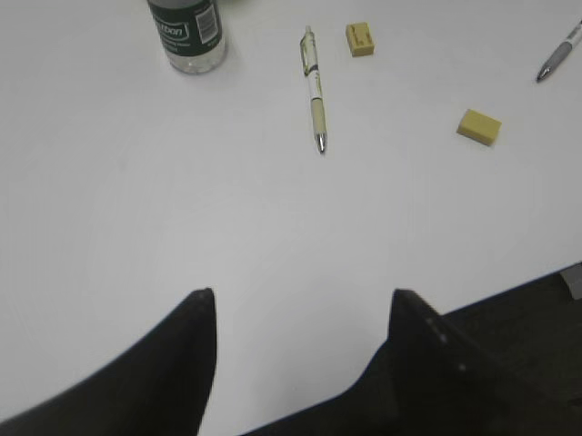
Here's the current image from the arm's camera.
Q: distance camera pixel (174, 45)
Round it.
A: Around 40 cm
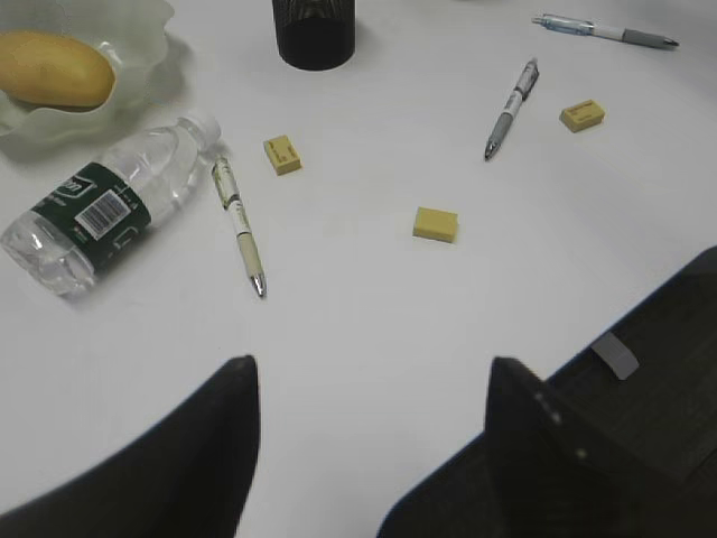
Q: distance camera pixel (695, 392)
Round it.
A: Around 104 cm
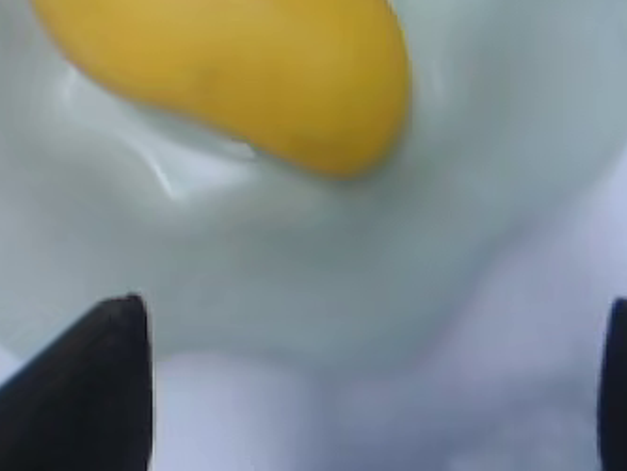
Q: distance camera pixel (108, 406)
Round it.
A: Around 11 cm
